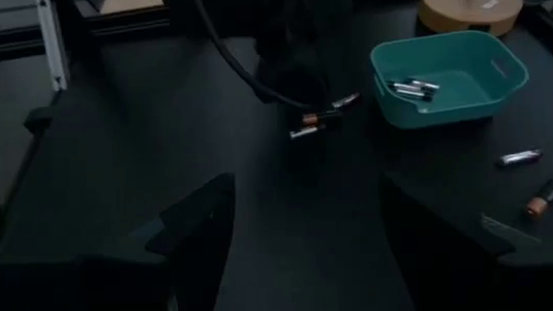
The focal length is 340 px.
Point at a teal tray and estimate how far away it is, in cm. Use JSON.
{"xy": [462, 61], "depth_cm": 43.9}
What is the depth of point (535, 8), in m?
0.51
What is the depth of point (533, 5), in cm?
50.6
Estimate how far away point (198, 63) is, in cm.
52.4
